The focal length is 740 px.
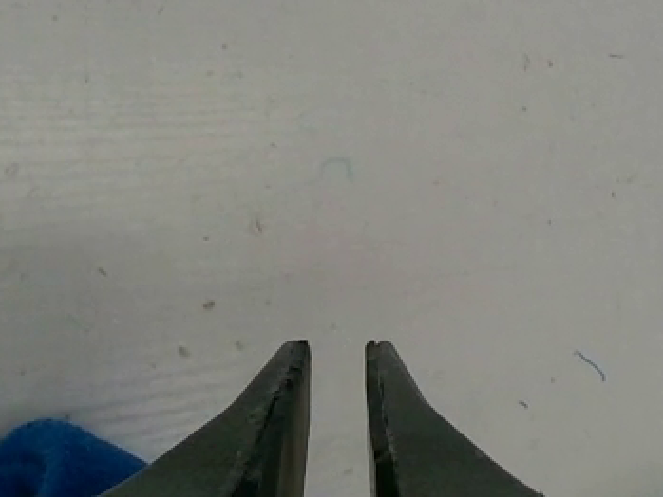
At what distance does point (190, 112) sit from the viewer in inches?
8.90

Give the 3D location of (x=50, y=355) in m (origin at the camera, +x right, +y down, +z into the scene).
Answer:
(-0.075, 0.029, 0.203)

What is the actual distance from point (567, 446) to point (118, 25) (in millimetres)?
238

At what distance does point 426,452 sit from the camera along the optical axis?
0.294 feet

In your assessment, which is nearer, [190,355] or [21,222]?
[21,222]

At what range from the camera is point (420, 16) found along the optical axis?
27.5 centimetres

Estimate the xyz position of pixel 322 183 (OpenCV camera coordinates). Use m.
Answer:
(-0.003, -0.022, 0.249)

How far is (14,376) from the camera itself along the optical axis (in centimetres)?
19.8

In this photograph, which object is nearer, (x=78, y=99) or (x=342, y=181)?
(x=78, y=99)

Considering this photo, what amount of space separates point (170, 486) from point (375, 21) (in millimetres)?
214

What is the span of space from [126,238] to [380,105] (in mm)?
102

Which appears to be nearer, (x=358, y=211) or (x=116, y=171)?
(x=116, y=171)

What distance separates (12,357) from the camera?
0.198 metres

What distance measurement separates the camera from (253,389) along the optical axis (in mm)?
116

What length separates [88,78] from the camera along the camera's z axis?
0.210 metres

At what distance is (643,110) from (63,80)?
26.5cm

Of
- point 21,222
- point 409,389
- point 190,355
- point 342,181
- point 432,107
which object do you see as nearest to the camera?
point 409,389

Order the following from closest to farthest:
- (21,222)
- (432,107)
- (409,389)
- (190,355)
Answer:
1. (409,389)
2. (21,222)
3. (190,355)
4. (432,107)

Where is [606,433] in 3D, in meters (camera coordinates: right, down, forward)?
(0.123, 0.082, 0.323)

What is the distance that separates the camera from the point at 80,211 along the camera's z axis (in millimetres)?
208

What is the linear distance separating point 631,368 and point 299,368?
0.254m

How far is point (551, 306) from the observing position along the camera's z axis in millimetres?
307

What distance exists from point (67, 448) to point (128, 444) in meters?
0.027
